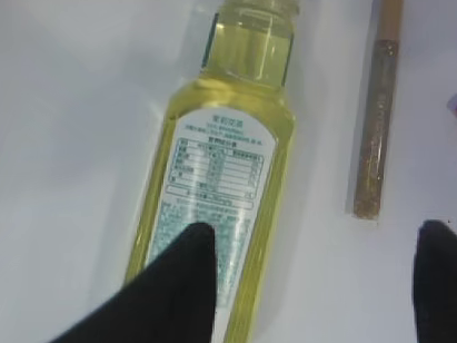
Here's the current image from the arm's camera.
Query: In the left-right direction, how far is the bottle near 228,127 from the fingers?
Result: 1.4 inches left.
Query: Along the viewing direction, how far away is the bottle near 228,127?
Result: Roughly 9.3 inches.
